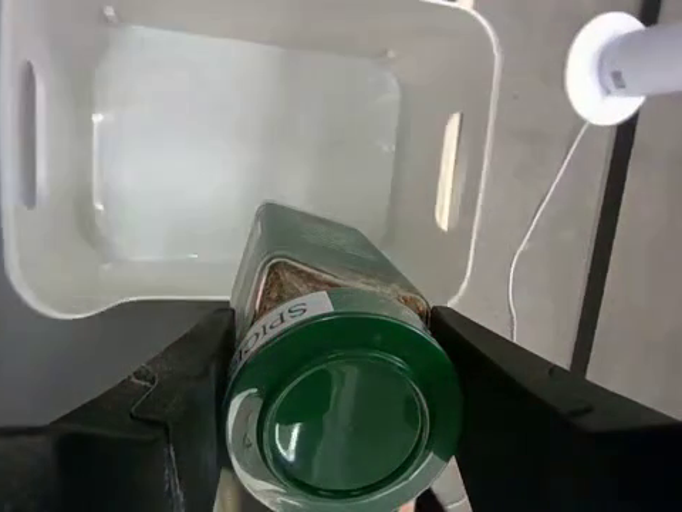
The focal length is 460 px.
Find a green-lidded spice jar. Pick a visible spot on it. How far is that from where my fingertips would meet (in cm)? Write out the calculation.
Where the fingertips would meet: pixel (342, 330), depth ≈ 10.9 cm
Green-lidded spice jar: pixel (343, 421), depth ≈ 8.2 cm
Ahead = object depth - fingertip depth = 8.2 - 10.9 = -2.7 cm
Right of the fingertips ≈ -0.2 cm
Down from the fingertips ≈ 1.2 cm
Straight-line distance = √(ahead² + right² + down²) = √((-2.7)² + (-0.2)² + 1.2²) = 3.0 cm
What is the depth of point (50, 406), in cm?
26.0
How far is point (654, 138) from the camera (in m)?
1.364
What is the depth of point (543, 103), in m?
1.150
